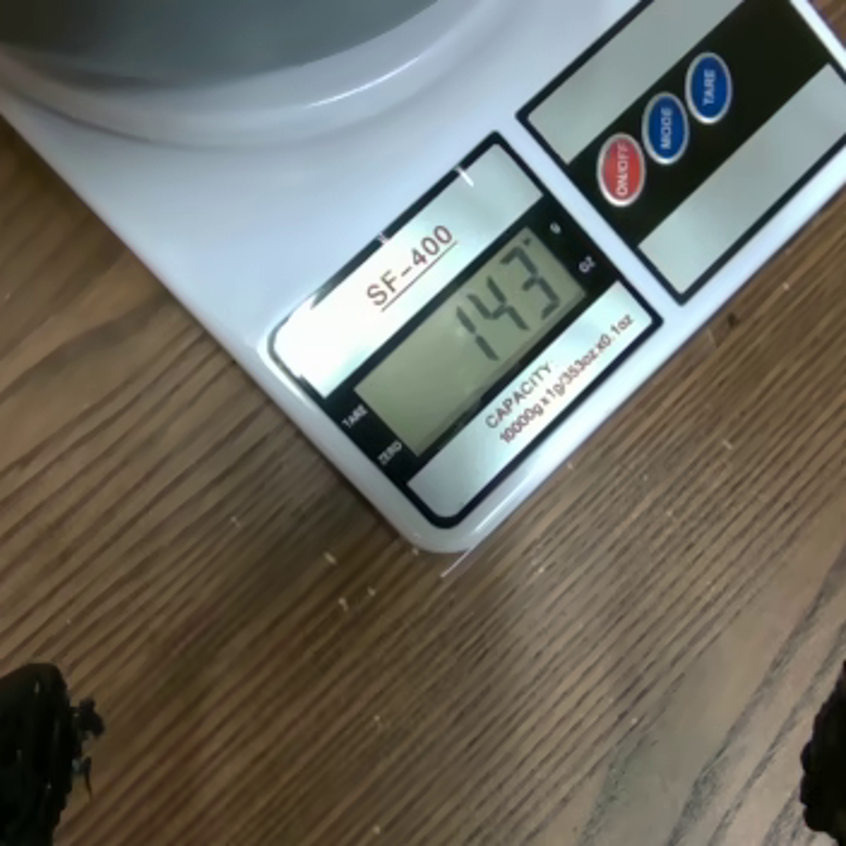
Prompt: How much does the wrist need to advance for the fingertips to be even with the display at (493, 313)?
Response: 0.091m

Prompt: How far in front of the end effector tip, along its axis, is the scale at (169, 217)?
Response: 0.093m

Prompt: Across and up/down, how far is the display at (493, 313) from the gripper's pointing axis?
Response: right 0.008m; up 0.022m

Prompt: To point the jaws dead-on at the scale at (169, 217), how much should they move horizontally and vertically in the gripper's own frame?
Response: left 0.060m; up 0.042m

